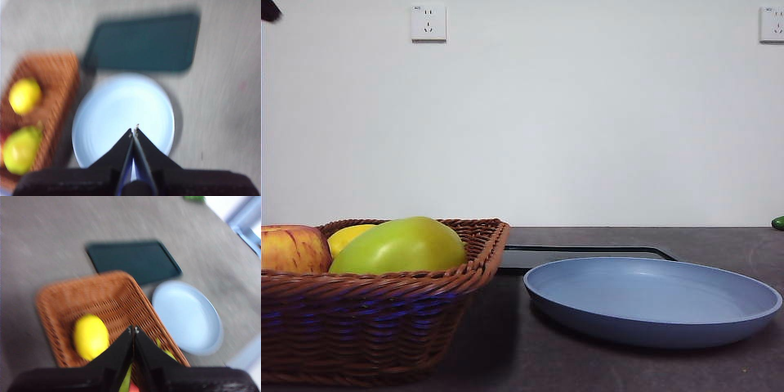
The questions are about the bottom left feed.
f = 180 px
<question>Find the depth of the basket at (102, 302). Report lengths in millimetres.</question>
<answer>403 millimetres</answer>
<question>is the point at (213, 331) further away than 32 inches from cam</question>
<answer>No</answer>
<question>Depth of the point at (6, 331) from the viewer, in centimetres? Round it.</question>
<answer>31 centimetres</answer>
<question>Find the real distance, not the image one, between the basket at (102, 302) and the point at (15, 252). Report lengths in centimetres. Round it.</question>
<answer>22 centimetres</answer>
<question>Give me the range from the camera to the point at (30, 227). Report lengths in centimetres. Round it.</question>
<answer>45 centimetres</answer>
